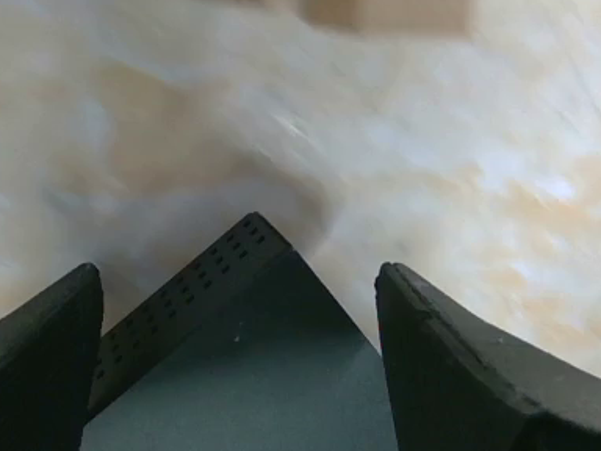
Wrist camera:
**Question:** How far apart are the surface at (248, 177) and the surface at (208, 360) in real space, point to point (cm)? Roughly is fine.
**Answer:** 5 cm

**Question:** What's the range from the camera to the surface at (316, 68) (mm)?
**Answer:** 153 mm

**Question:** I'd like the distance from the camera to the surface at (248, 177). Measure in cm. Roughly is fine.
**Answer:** 16 cm

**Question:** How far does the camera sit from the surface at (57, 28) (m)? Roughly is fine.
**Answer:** 0.13 m

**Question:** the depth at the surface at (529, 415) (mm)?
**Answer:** 75 mm

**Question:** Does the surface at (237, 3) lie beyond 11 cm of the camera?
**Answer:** yes

